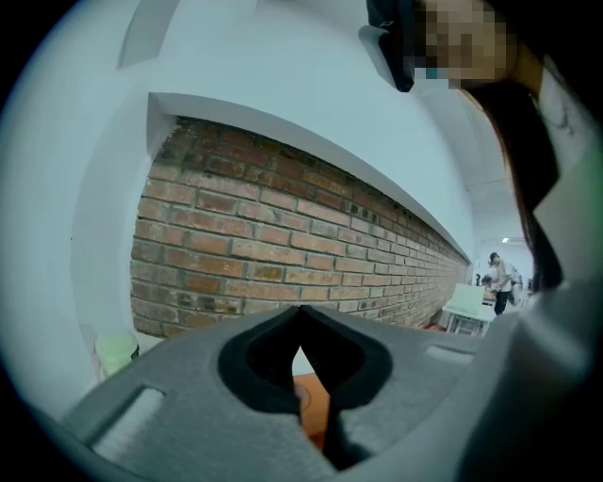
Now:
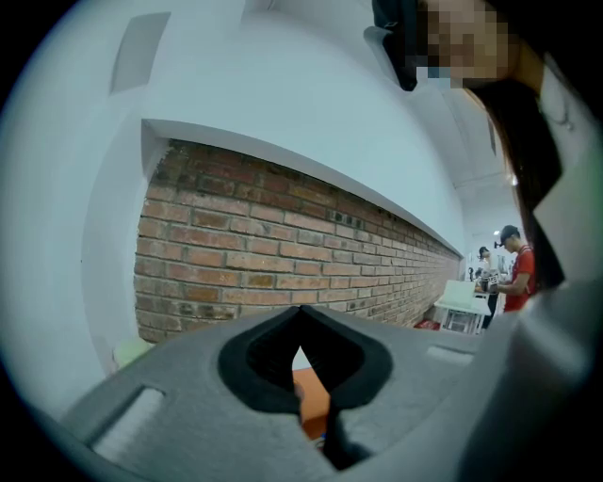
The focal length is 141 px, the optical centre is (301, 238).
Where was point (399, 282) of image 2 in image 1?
[410, 284]
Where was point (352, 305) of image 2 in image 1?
[363, 305]
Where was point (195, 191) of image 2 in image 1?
[201, 171]
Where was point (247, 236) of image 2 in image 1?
[256, 223]
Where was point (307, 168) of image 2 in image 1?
[324, 153]
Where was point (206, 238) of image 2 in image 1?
[211, 223]
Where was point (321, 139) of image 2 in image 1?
[341, 123]
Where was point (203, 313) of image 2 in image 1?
[202, 306]
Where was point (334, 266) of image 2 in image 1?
[348, 262]
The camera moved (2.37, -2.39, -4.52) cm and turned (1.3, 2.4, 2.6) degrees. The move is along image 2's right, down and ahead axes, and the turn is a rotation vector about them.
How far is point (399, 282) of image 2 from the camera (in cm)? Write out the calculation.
Match in image 1: (410, 284)
Lens distortion: too large to triangulate
Depth by eye ≈ 87.4 cm
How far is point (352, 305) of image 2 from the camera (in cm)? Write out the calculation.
Match in image 1: (363, 305)
Lens distortion: too large to triangulate
Depth by eye ≈ 65.6 cm
